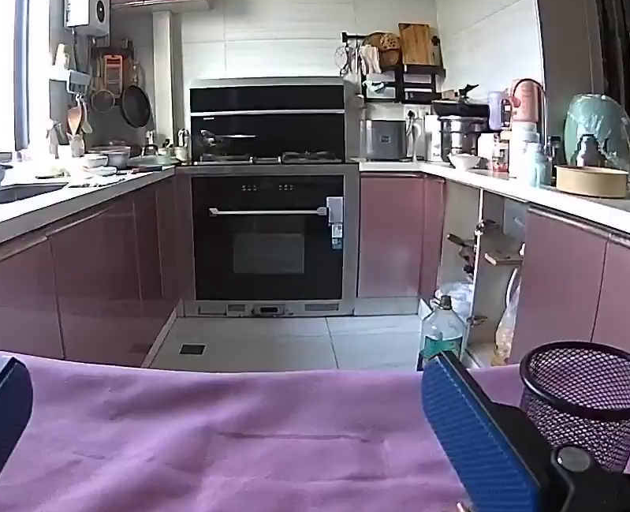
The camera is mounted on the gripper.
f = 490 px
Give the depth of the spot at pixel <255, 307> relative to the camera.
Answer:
2.46 m
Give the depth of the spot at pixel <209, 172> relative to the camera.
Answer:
2.27 m
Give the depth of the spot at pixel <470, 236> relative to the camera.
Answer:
1.96 m
